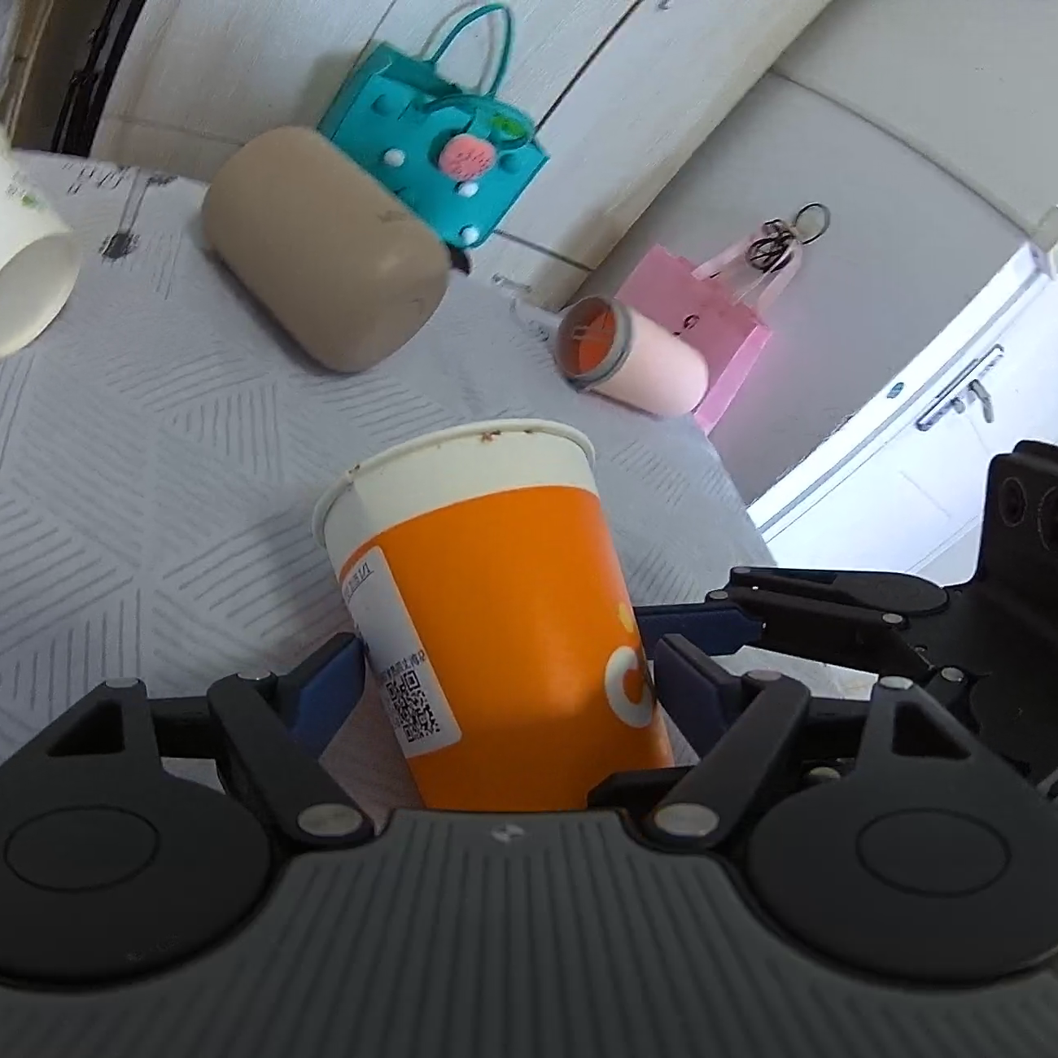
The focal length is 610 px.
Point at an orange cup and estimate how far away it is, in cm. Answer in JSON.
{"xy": [471, 548], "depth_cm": 13.4}
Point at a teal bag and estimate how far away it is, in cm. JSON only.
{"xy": [453, 152], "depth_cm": 69.4}
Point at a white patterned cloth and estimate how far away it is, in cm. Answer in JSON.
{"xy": [73, 512], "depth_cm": 14.7}
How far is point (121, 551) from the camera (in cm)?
15.1
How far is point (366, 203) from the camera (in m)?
0.22
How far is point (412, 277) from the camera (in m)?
0.23
